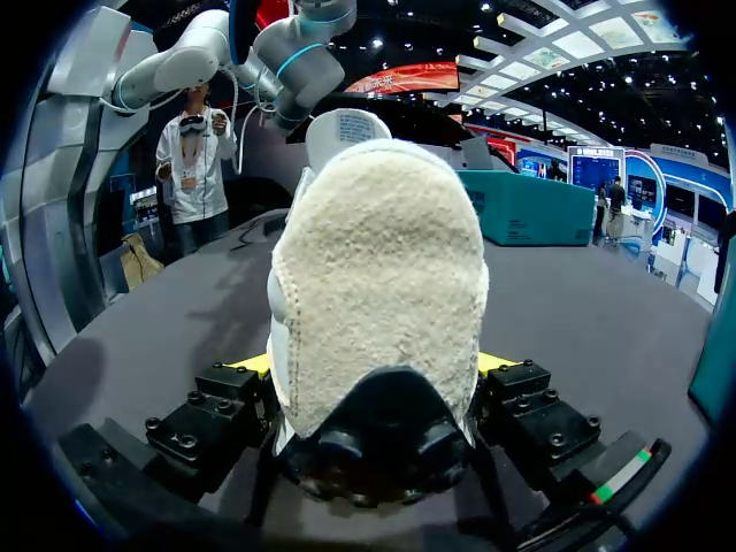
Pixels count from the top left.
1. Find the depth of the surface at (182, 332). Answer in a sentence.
Along the camera's viewing axis, the surface at (182, 332) is 0.165 metres out.
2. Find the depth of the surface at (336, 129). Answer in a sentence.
Along the camera's viewing axis, the surface at (336, 129) is 0.155 metres out.
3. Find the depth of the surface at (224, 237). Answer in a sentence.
Along the camera's viewing axis, the surface at (224, 237) is 0.507 metres out.
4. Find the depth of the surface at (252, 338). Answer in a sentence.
Along the camera's viewing axis, the surface at (252, 338) is 0.172 metres out.
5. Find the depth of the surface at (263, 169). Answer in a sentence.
Along the camera's viewing axis, the surface at (263, 169) is 2.308 metres out.
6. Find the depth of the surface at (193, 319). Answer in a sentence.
Along the camera's viewing axis, the surface at (193, 319) is 0.189 metres out.
